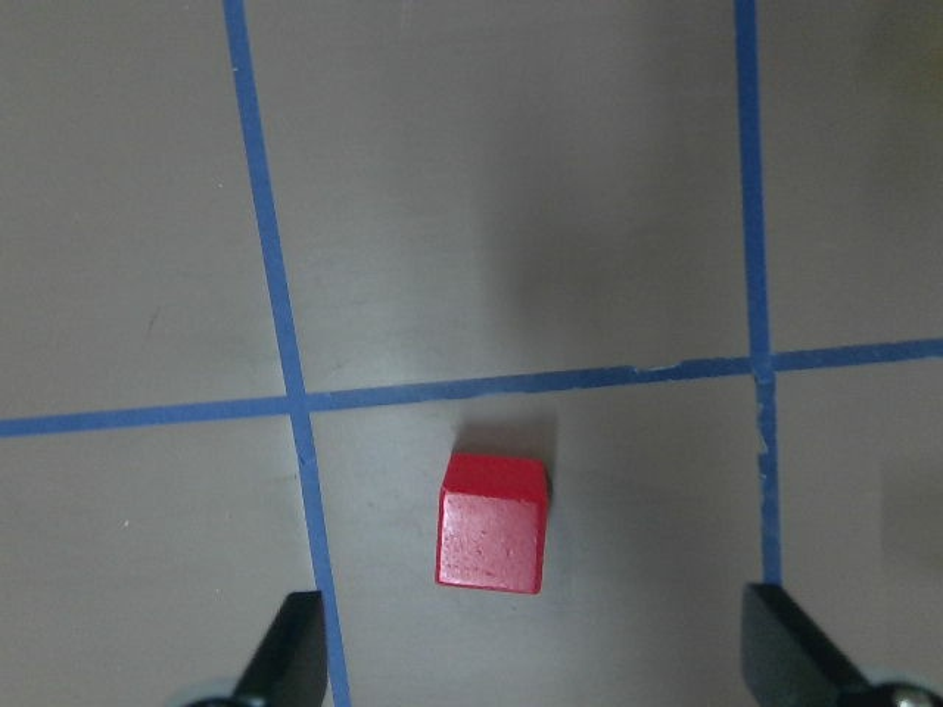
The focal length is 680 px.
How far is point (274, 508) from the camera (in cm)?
36.9
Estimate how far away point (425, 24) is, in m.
0.320
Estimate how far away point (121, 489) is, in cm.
37.1
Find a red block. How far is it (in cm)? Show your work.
Pixel: (492, 500)
Endpoints: (486, 588), (497, 457)
Size in pixels = √((497 - 486)² + (588 - 457)²) = 131 px
True size ≈ 6.3 cm
Distance from the camera = focal length × true size / size in pixels = 680 × 6.3 / 131 = 32.7 cm
